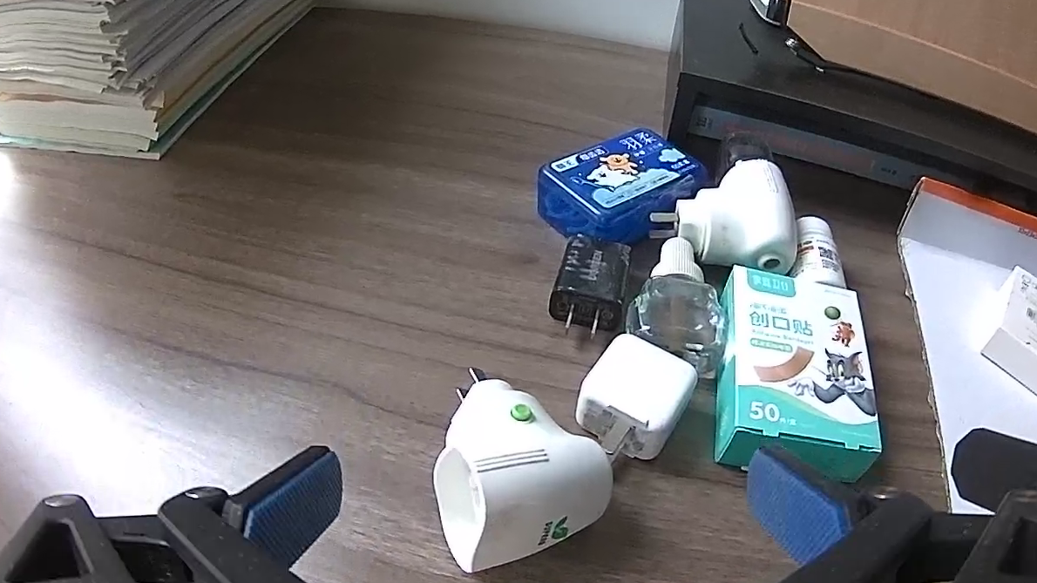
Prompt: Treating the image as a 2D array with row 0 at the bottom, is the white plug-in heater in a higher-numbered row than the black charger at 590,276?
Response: no

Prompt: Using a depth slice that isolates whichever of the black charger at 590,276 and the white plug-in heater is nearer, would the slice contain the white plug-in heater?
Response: yes

